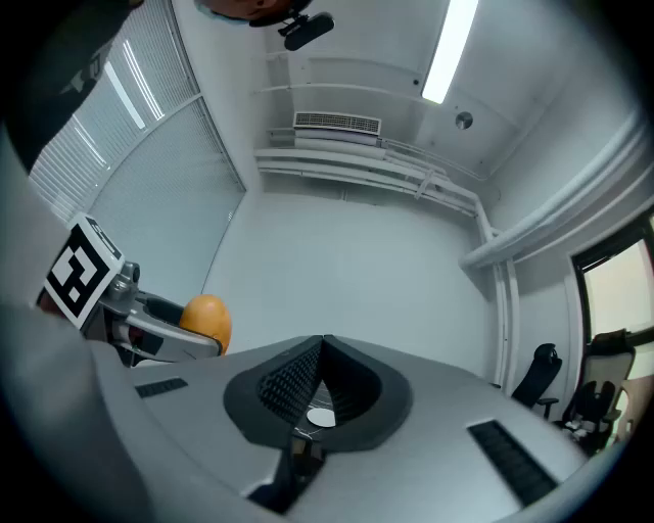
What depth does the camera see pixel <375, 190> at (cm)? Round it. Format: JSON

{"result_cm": 198}

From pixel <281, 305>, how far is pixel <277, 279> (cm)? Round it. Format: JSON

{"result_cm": 27}

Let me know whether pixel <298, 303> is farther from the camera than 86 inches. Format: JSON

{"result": false}

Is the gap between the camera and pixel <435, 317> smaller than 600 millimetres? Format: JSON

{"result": false}

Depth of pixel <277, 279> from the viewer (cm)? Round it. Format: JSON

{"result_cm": 151}

